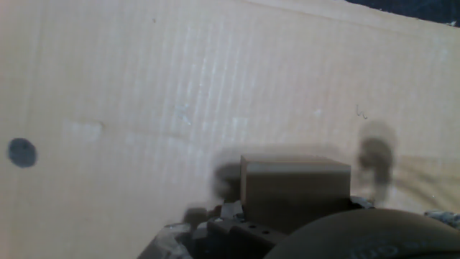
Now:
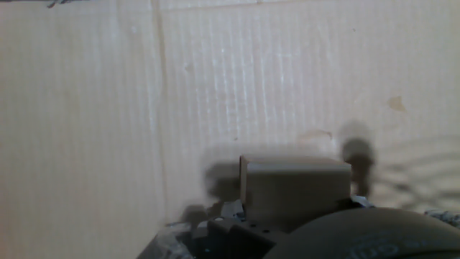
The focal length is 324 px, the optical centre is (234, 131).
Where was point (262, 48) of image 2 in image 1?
[53, 12]
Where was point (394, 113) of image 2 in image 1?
[179, 121]
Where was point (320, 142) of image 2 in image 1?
[92, 130]
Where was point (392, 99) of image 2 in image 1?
[181, 106]
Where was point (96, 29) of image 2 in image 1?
out of view
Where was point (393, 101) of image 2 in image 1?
[181, 108]
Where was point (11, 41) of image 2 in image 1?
out of view
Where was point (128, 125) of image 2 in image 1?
out of view
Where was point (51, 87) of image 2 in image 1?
out of view
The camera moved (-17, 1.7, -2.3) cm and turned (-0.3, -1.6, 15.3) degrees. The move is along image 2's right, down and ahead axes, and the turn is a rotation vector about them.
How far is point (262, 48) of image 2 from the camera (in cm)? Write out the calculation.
Match in image 1: (53, 12)
Lens distortion: small
With the camera's turn undone = (53, 12) rotated by (0.3, 1.6, -15.3) degrees = (40, 62)
Parallax in x = 40 - 262 = -222 px
Pixels from centre = 40 - 234 = -194 px
Depth = (focal length * move right - pixels from centre * move ahead) / parallax = (324 * (-17) - (-194) * (-2.3)) / (-222) = (-5508 - 446.2) / (-222) = -5954.2 / (-222) = 26.8 cm
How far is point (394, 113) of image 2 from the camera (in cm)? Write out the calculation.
Match in image 1: (179, 121)
Lens distortion: small
With the camera's turn undone = (179, 121) rotated by (0.3, 1.6, -15.3) degrees = (187, 133)
Parallax in x = 187 - 394 = -207 px
Pixels from centre = 187 - 234 = -47 px
Depth = (focal length * move right - pixels from centre * move ahead) / parallax = (324 * (-17) - (-47) * (-2.3)) / (-207) = (-5508 - 108.1) / (-207) = -5616.1 / (-207) = 27.1 cm
